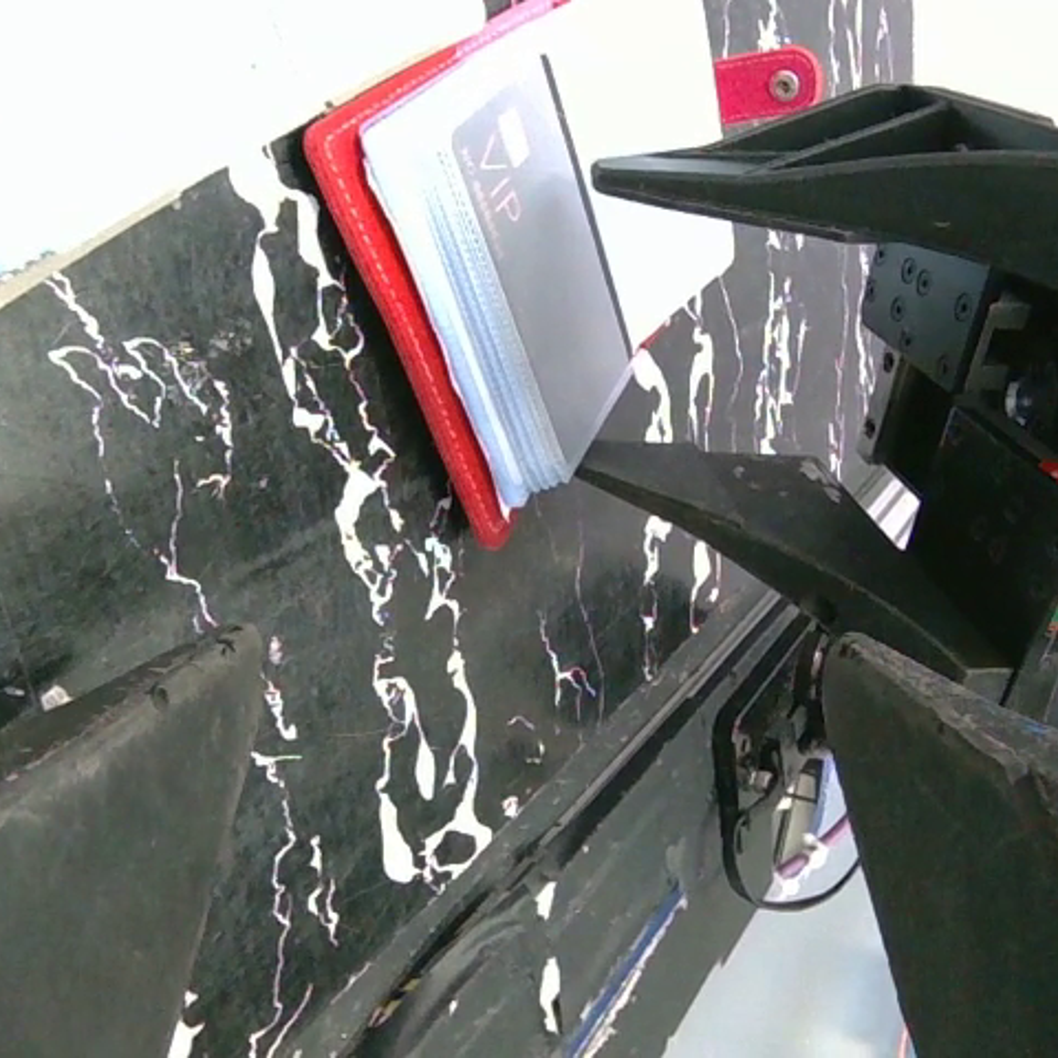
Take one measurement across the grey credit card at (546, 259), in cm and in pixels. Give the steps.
Actual size ≈ 8.7 cm
Endpoints: (496, 95), (597, 428)
Size in pixels = √((597 − 496)² + (428 − 95)²) = 348 px
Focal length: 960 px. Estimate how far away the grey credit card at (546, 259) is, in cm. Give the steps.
Distance = focal length × actual size ÷ size in pixels = 960 × 8.7 ÷ 348 = 24.0 cm
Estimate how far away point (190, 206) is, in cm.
16.4
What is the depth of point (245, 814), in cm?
18.7
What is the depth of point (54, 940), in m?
0.089
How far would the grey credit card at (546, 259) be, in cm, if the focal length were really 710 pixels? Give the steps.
Distance = focal length × actual size ÷ size in pixels = 710 × 8.7 ÷ 348 = 17.7 cm
